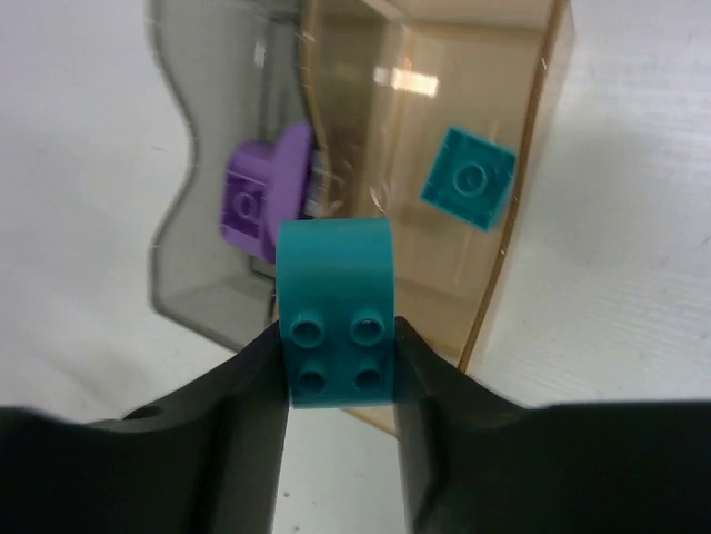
Question: In image coordinates where y increases downward, which object has the bigger y value: the purple lego near (268, 175) or the teal lego near (334, 261)?
Answer: the teal lego

Question: Sorting objects by depth in ascending order, with depth measured from the camera, which comes last, the purple lego near (268, 175) or the teal lego near (334, 261)?
Answer: the purple lego

Question: Flicking between left and right images of a stereo camera here, which would appear to jump less: the purple lego near (268, 175) or the teal lego near (334, 261)?
Answer: the purple lego

